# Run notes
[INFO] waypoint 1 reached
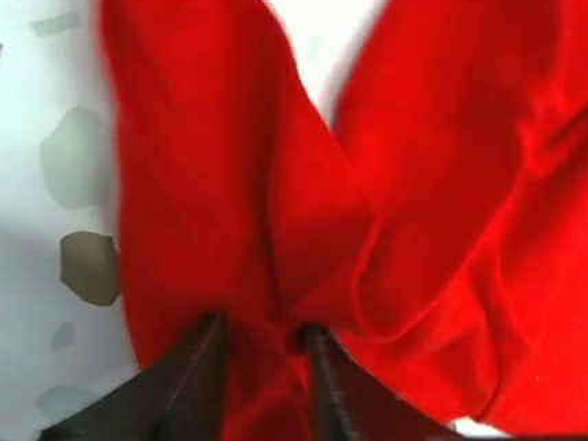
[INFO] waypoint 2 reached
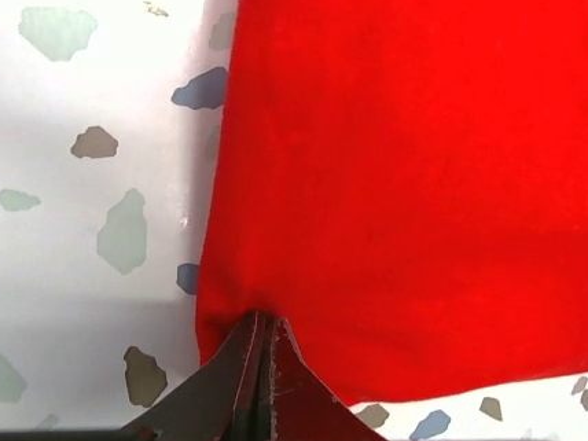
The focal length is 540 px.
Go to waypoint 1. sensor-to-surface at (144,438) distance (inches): 2.7
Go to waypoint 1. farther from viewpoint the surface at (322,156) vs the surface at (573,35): surface at (573,35)
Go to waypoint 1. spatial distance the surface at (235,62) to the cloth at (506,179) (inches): 3.6
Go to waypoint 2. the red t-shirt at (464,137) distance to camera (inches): 6.2
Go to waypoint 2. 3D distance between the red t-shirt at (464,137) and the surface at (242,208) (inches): 2.7
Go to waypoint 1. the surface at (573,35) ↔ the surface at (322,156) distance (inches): 4.0
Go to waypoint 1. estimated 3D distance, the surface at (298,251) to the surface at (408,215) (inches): 1.6
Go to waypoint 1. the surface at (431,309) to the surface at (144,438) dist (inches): 4.6
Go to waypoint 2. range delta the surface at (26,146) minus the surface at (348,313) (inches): -1.6
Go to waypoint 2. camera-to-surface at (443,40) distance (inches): 5.8
